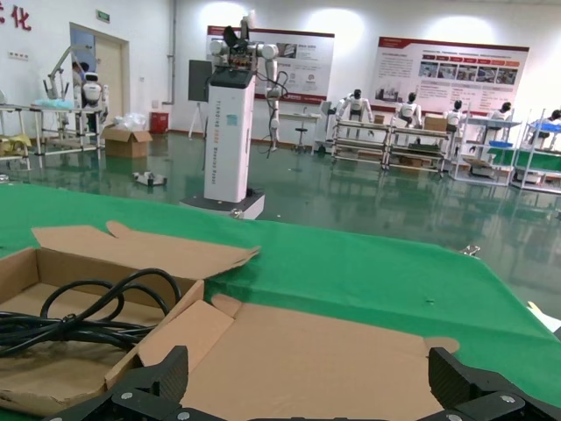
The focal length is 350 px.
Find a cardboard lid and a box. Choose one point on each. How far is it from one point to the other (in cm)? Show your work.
Cardboard lid: at (189, 259), depth: about 55.1 cm
Box: at (124, 144), depth: about 509.9 cm
Difference across the image: about 247.0 cm
Depth difference = 509.9 - 55.1 = 454.8 cm
Straight-line distance = sqrt(difference across the image^2 + depth difference^2) = sqrt(247.0^2 + 454.8^2) = 517.5 cm
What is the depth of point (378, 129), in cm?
608.2
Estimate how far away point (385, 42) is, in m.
6.19
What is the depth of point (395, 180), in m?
5.39
